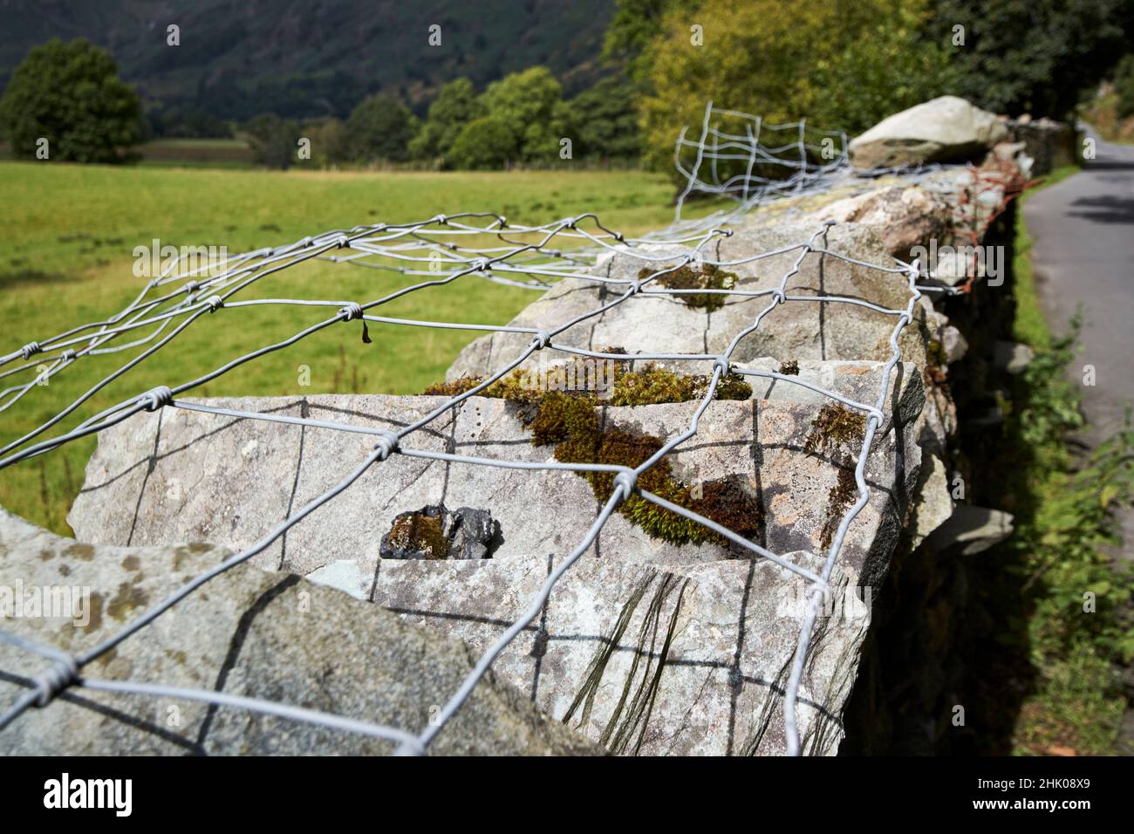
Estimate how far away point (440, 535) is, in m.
2.160
